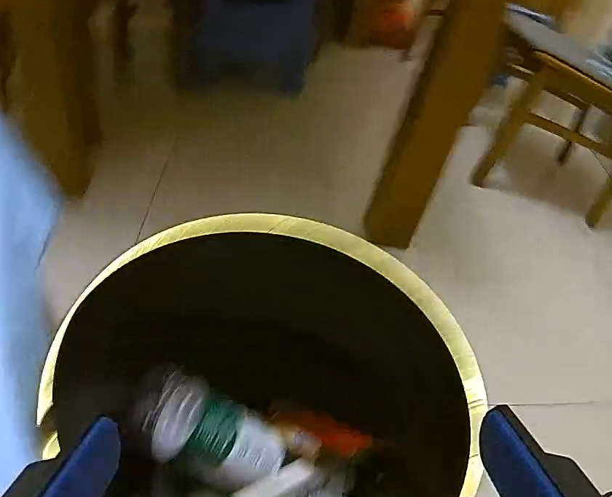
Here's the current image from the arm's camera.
the green label at pixel column 211, row 436 further from lens than the spot at pixel column 507, row 379
A. Yes
B. No
B
camera to the wooden dining table at pixel column 437, row 108 distance pls
A. 35.5 cm
B. 71.5 cm
C. 17.6 cm
D. 8.8 cm
B
which one is more distant the spot at pixel column 373, row 115 or the spot at pixel column 469, row 200
A. the spot at pixel column 373, row 115
B. the spot at pixel column 469, row 200
A
